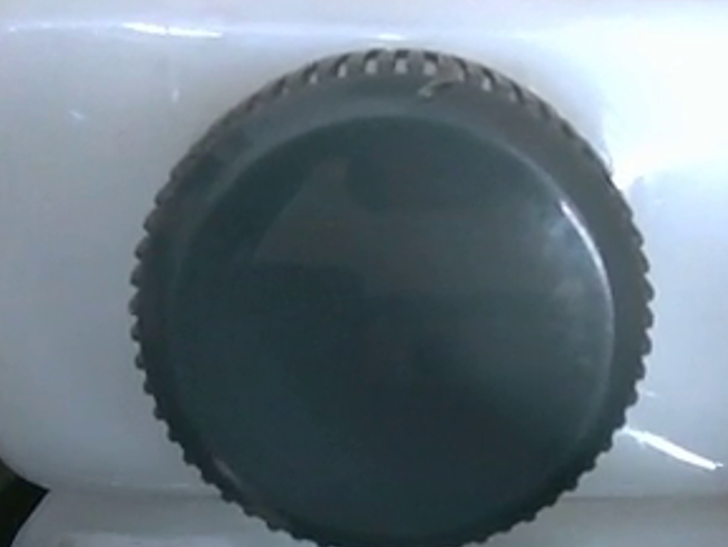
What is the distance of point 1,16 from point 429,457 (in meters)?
0.047

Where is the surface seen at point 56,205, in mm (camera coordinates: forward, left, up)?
(81, 24, 5)

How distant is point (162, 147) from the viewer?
0.258ft

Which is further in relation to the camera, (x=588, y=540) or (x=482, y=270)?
(x=588, y=540)

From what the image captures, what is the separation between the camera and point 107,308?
0.083 meters

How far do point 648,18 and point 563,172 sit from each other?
2.2 centimetres

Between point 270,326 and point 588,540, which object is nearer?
point 270,326

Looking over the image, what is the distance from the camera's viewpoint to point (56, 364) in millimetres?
86

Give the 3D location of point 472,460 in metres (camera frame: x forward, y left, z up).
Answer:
(0.067, -0.007, -0.013)

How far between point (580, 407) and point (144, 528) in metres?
0.044

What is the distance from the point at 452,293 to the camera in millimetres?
64

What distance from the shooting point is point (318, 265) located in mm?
65

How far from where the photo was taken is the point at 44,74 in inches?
3.07

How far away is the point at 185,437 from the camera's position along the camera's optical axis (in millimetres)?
69

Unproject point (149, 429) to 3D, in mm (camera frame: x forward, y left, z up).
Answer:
(86, 18, -13)

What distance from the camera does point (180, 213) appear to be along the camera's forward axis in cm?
6.5

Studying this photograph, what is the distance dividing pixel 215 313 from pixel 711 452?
0.149ft

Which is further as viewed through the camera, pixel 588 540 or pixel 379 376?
pixel 588 540

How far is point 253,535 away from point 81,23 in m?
0.044

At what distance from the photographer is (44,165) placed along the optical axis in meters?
0.080

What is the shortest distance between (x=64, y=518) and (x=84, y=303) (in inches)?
0.83
